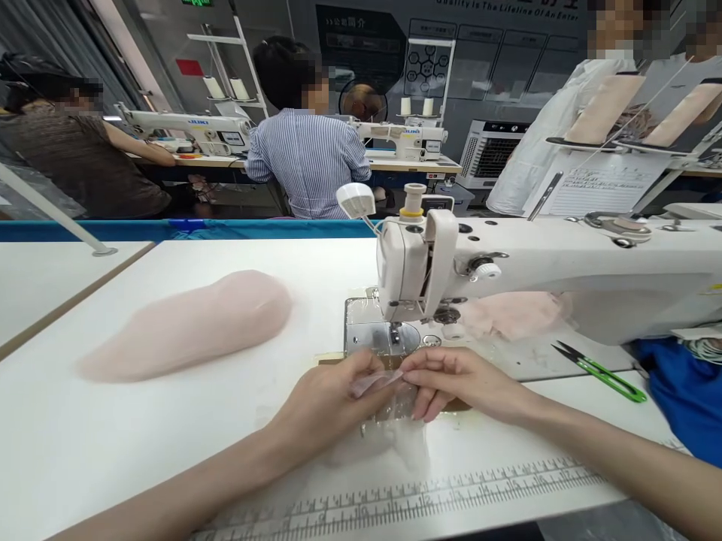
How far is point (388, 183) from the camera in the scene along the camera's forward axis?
1.43m

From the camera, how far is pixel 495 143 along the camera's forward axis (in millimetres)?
1858

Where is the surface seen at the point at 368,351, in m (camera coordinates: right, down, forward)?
(0.009, 0.102, 0.227)

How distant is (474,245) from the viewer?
0.16 m

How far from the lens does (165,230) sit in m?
0.66

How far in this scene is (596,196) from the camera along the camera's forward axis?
16.26 inches

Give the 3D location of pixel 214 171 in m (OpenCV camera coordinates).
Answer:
(-0.849, -0.779, 1.552)

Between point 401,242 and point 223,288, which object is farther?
point 223,288

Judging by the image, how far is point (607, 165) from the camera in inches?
14.72

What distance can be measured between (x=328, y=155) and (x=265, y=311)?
85.9 centimetres

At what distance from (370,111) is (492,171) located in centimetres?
122.1

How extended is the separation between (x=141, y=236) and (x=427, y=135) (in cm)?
134.7

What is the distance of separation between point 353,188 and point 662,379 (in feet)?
1.47

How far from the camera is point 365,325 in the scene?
341mm

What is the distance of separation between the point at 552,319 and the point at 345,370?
31.7 centimetres

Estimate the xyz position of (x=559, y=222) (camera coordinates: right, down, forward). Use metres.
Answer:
(0.183, -0.059, 0.198)

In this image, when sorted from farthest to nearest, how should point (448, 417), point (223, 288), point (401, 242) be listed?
point (223, 288)
point (448, 417)
point (401, 242)

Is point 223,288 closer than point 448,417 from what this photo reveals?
No

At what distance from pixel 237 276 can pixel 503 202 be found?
1.45 metres

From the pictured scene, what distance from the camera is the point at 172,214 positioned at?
1.50 meters

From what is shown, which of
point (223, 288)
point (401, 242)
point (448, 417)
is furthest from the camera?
point (223, 288)

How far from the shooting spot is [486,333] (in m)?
0.31
